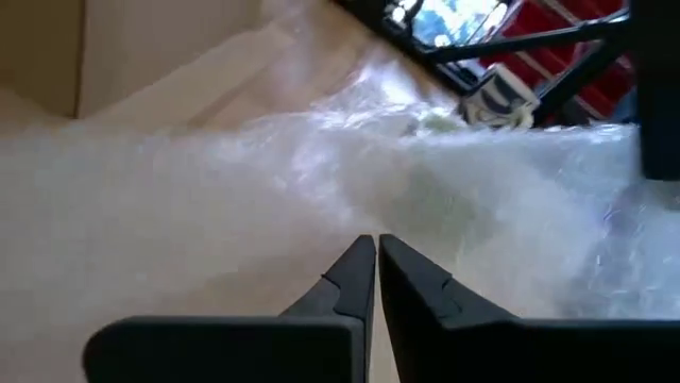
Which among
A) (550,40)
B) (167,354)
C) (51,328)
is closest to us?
(167,354)

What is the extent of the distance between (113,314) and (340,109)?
0.296m

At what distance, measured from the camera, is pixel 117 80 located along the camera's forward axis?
22.0 centimetres

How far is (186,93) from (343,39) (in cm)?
31.4

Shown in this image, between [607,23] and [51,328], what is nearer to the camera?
[51,328]

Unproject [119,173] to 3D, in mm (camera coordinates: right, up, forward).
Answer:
(-137, 13, 209)

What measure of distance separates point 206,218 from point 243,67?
18.6 centimetres

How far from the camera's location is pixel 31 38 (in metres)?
0.179

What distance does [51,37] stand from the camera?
0.580 feet

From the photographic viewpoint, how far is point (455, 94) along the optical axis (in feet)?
2.112

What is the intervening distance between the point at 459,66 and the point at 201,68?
1.675 ft

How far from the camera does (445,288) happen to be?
70mm

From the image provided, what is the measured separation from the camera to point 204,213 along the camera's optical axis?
0.737ft

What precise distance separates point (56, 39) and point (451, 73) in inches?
23.28

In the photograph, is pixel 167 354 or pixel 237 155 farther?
pixel 237 155

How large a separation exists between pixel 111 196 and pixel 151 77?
10.7 cm

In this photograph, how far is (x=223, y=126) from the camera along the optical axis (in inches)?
11.03

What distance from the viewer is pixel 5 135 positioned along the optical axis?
0.187m

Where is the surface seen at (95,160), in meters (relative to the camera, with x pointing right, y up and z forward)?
(-0.150, 0.021, 0.206)

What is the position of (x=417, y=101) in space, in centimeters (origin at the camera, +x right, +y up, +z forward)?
(11.3, 14.2, 52.2)

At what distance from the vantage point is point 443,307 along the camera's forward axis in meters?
0.062

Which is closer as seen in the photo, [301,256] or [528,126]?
[301,256]

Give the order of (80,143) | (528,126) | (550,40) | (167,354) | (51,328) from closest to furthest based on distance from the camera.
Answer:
(167,354) < (51,328) < (80,143) < (528,126) < (550,40)
